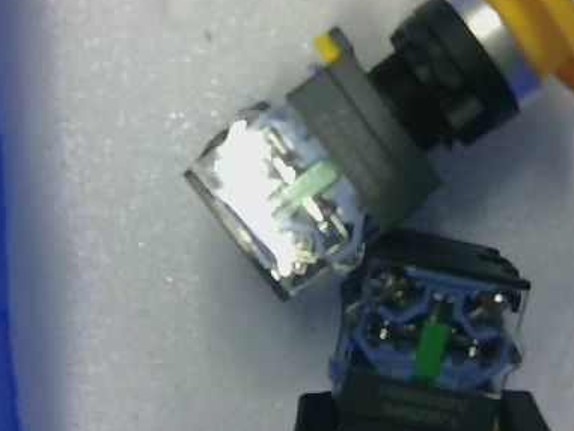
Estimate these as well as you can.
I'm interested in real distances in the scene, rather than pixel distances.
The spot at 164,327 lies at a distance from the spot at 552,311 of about 3.7 inches.
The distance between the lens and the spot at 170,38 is 6.2 inches.
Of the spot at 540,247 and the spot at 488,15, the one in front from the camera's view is the spot at 488,15.
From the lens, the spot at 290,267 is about 5.3 inches away.
